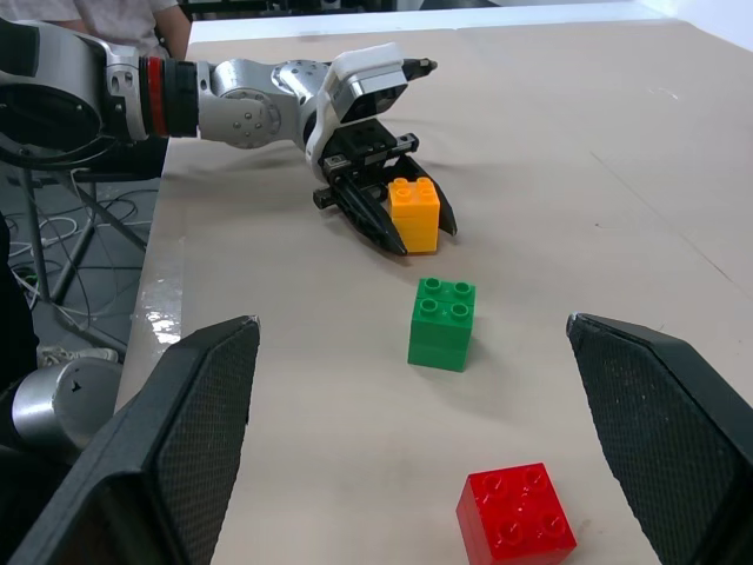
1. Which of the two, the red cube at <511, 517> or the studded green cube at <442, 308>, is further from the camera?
studded green cube
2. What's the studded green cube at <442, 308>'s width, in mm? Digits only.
29
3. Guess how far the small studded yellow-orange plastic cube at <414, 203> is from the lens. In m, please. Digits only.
0.295
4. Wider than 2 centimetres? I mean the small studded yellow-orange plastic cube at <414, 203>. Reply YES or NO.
YES
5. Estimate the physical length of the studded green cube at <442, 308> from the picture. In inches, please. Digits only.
1.8
